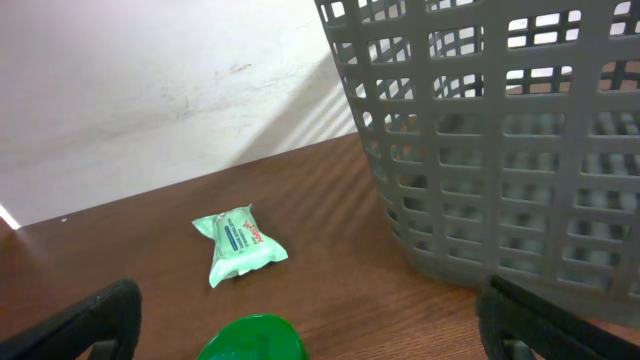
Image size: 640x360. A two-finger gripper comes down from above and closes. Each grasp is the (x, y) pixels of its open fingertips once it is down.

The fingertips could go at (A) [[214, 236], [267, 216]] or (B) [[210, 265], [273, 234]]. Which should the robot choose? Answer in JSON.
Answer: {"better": "B", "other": "finger_hits_object"}

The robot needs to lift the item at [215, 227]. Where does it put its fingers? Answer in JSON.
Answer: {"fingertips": [[207, 255], [274, 230]]}

